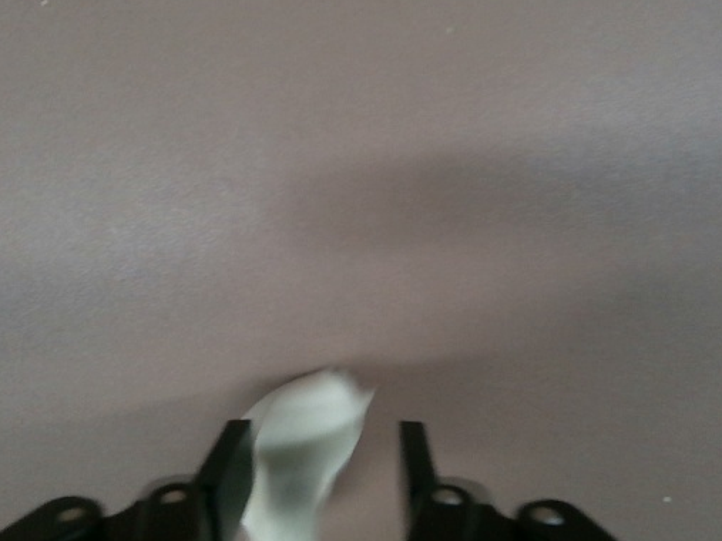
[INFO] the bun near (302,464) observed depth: 18.0 cm
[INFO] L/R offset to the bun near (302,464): left by 0.8 cm
